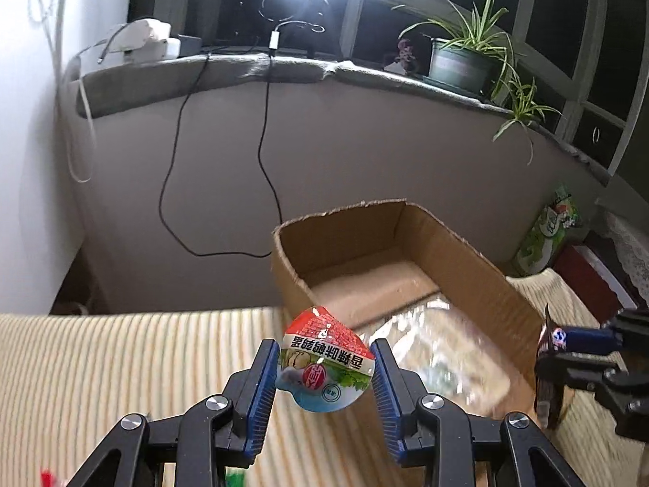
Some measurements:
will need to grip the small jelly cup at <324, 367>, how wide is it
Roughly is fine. About 4 cm.
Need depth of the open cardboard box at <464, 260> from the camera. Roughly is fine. About 27 cm.
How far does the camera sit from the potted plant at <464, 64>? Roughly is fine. About 44 cm.
